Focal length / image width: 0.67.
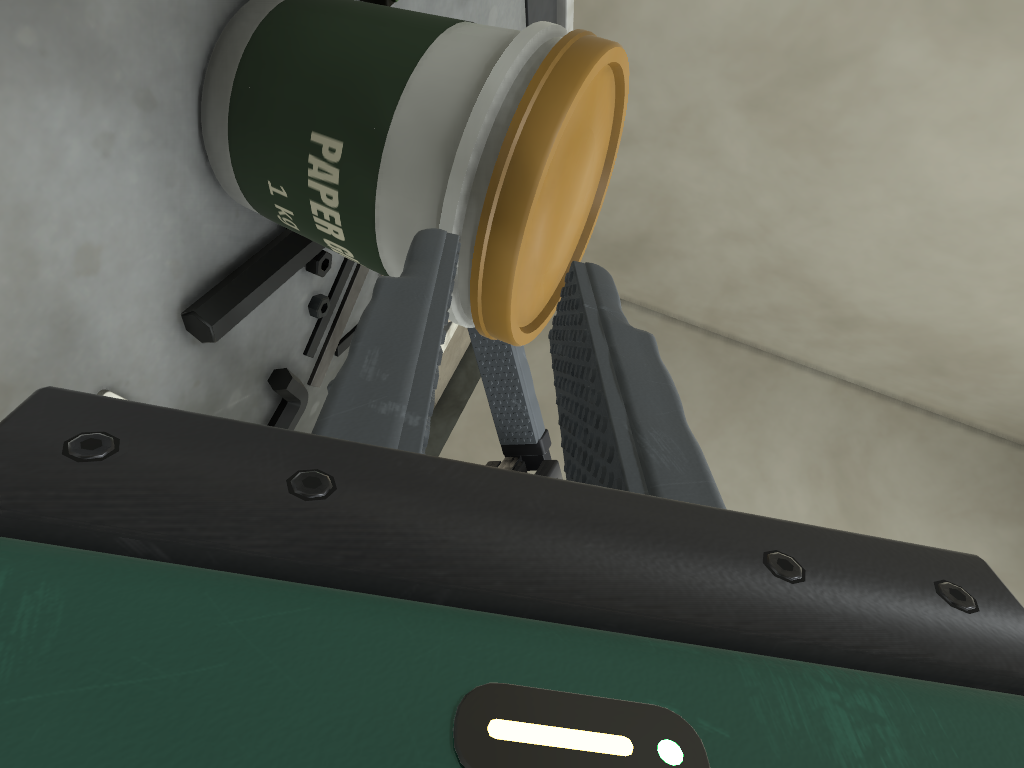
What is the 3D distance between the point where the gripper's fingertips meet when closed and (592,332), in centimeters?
4.7

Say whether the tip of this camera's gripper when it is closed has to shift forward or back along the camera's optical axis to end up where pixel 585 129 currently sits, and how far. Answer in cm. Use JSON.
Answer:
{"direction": "forward", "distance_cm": 7.6}

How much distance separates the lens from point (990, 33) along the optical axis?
5.224 ft

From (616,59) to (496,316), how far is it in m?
0.103

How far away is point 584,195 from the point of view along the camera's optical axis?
299 mm

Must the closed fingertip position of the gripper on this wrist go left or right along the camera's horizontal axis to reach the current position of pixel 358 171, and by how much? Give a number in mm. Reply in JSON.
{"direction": "left", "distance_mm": 53}

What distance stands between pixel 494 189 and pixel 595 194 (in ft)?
0.373

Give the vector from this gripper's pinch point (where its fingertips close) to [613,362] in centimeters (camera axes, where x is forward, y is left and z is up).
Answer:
(-5.1, -2.1, -2.1)

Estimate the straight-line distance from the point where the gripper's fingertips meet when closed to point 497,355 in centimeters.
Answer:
19.9

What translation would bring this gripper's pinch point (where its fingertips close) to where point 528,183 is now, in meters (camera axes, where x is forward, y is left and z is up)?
(0.035, -0.007, 0.038)

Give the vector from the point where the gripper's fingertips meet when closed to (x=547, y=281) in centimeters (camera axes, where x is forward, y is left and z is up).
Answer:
(11.5, -1.7, 1.9)

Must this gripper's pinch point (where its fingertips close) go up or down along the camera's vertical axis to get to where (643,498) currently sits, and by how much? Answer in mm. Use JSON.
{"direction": "down", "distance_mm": 38}

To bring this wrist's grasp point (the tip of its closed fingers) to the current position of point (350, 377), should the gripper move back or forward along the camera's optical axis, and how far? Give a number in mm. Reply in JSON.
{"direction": "back", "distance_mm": 78}

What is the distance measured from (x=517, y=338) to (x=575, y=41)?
0.107 m

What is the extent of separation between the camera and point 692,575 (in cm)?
7.0

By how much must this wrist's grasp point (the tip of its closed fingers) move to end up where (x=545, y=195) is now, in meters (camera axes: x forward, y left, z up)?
(0.061, -0.013, 0.041)

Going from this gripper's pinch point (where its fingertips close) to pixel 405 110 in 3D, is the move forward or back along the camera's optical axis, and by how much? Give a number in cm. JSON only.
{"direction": "forward", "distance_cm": 5.1}

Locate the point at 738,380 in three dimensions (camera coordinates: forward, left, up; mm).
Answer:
(3012, -987, 15)

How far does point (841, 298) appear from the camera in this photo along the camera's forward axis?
8.413ft

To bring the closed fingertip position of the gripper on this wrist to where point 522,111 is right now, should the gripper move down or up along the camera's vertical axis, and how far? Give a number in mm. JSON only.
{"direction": "up", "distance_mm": 61}
